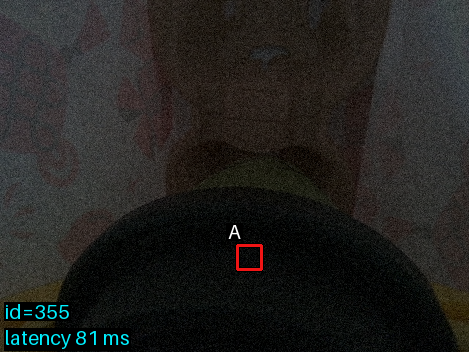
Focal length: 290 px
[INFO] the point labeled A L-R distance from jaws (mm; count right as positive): 2
